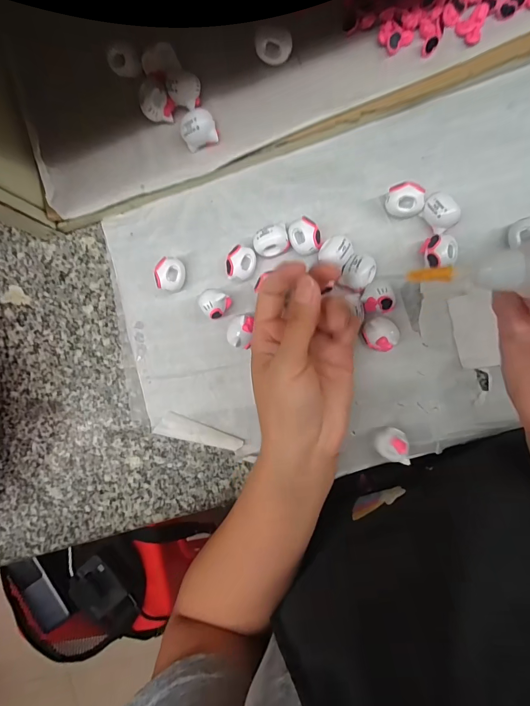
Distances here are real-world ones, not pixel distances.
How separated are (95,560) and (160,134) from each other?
0.59 metres

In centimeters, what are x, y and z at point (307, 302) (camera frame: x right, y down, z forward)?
(2.4, -2.9, 19.8)

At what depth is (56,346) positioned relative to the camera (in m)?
0.29

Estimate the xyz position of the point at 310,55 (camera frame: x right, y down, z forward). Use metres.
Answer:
(0.032, -0.209, 0.246)

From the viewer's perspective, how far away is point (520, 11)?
0.23 meters

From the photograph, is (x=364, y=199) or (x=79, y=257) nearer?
(x=364, y=199)

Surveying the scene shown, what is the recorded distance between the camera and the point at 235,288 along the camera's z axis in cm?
27.1

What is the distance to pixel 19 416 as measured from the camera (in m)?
0.30

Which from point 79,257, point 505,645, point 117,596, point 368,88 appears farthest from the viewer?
point 117,596

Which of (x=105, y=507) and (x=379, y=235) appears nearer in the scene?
(x=379, y=235)

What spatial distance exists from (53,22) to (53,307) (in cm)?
22.1

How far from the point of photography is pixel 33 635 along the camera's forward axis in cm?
52.5

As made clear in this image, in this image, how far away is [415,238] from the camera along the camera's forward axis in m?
0.25

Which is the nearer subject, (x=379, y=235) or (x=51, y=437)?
(x=379, y=235)

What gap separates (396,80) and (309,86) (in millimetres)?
60

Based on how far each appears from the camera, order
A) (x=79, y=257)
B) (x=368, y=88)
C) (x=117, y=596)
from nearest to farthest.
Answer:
(x=368, y=88), (x=79, y=257), (x=117, y=596)

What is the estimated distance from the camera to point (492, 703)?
5.40 inches

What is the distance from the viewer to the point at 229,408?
0.28m

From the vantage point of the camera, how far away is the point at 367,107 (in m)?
0.24

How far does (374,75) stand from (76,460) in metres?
0.37

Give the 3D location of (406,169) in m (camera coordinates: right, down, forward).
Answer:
(0.102, -0.133, 0.253)

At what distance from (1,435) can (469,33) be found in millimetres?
464

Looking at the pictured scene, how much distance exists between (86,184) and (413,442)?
1.024 feet
